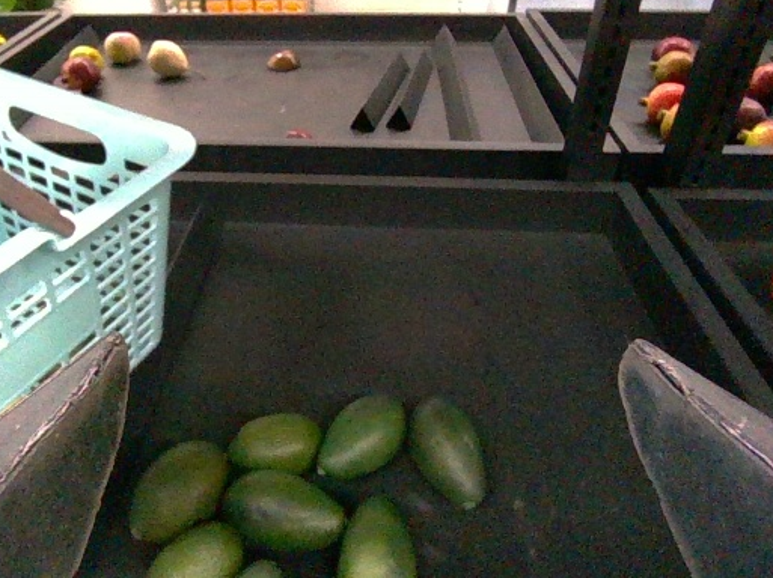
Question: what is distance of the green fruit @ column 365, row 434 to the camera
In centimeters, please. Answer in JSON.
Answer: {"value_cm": 51.7}

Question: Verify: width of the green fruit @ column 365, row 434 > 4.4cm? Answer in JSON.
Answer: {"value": true}

